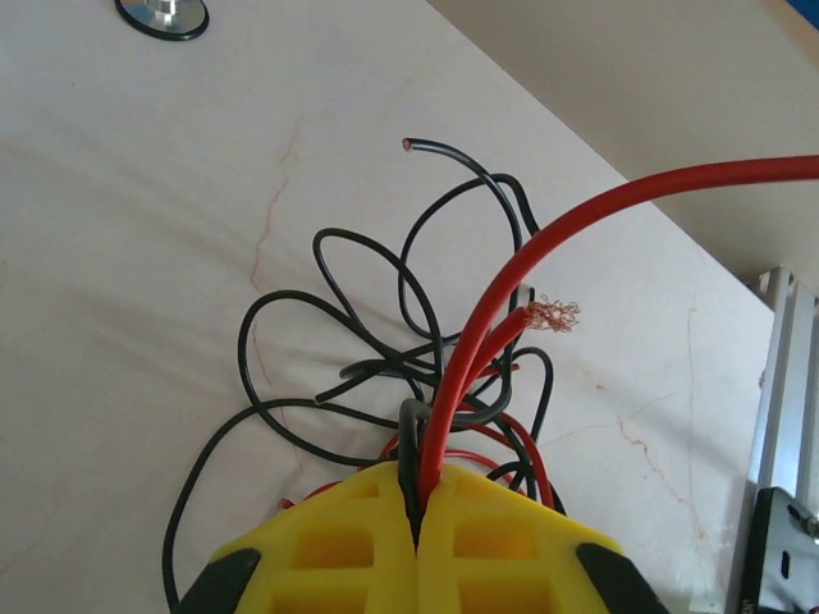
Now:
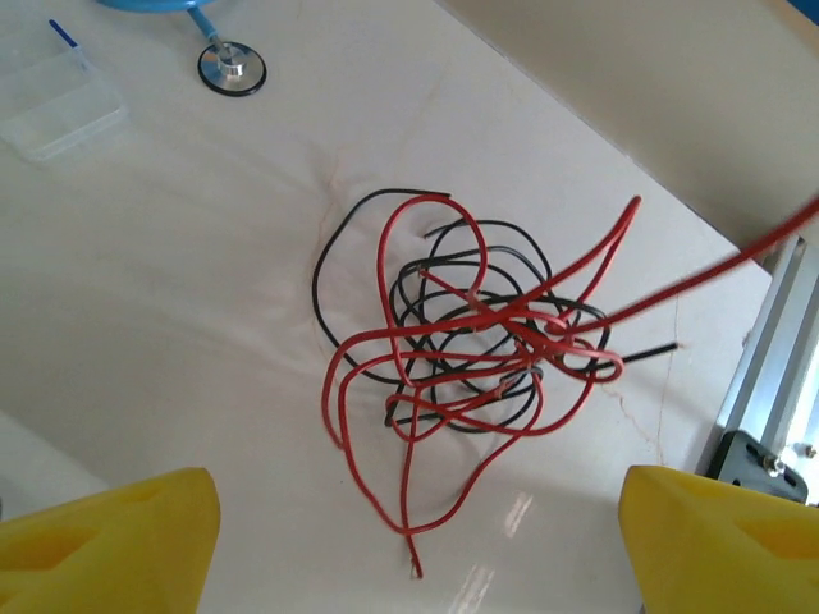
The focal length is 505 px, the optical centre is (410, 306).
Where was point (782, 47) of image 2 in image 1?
[786, 62]
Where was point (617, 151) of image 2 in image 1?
[610, 167]
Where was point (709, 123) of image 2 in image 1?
[701, 146]
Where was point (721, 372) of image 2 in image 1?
[743, 418]
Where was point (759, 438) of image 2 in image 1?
[794, 496]
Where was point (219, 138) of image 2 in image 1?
[135, 85]
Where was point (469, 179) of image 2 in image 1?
[455, 175]
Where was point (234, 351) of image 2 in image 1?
[129, 368]
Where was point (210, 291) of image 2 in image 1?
[99, 279]
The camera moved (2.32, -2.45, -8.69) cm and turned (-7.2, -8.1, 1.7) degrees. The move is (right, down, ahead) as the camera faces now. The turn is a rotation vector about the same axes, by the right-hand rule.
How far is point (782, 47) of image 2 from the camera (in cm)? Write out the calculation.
Match in image 1: (786, 62)
Lens distortion: small
With the camera's turn undone = (786, 62) rotated by (7.2, 8.1, -1.7) degrees = (940, -78)
Parallax in x = 940 - 782 = 158 px
Pixels from centre = 940 - 410 = 530 px
Depth = (focal length * move right - pixels from centre * move ahead) / parallax = (505 * 2.32 - 530 * (-8.69)) / 158 = (1171.6 - (-4605.7)) / 158 = 5777.3 / 158 = 36.6 cm
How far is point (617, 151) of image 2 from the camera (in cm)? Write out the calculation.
Match in image 1: (610, 167)
Lens distortion: small
With the camera's turn undone = (610, 167) rotated by (7.2, 8.1, -1.7) degrees = (704, 75)
Parallax in x = 704 - 617 = 87 px
Pixels from centre = 704 - 410 = 294 px
Depth = (focal length * move right - pixels from centre * move ahead) / parallax = (505 * 2.32 - 294 * (-8.69)) / 87 = (1171.6 - (-2554.86)) / 87 = 3726.46 / 87 = 42.8 cm
